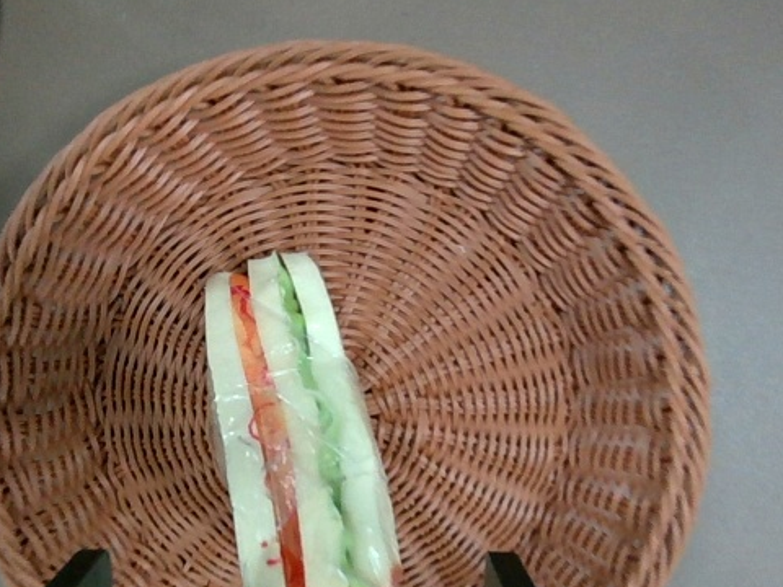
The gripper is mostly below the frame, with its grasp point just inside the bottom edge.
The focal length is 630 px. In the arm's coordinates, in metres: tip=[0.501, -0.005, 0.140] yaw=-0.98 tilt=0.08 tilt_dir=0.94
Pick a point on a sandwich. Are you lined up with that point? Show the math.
Sandwich: at (318, 553)
Where the gripper would land: (314, 511)
Gap right in the image ≈ 0.002 m
Gap up in the image ≈ -0.012 m
Image right, in the arm's axes = (cos(yaw), sin(yaw)) = (cos(-0.98), sin(-0.98)) = (0.557, -0.830)
Image up, in the arm's axes = (-sin(yaw), cos(yaw)) = (0.830, 0.557)
Move = gap right · image right + gap up · image up = 0.002 · (0.557, -0.830) + (-0.012) · (0.830, 0.557) = (-0.009, -0.008) m
Goal = tip + move = (0.501, -0.005) + (-0.009, -0.008) = (0.492, -0.013) m
Length of the move = √((-0.009)² + (-0.008)²) = 0.012 m
Lined up (within 0.02 m)? 0.012 < 0.02, so yes
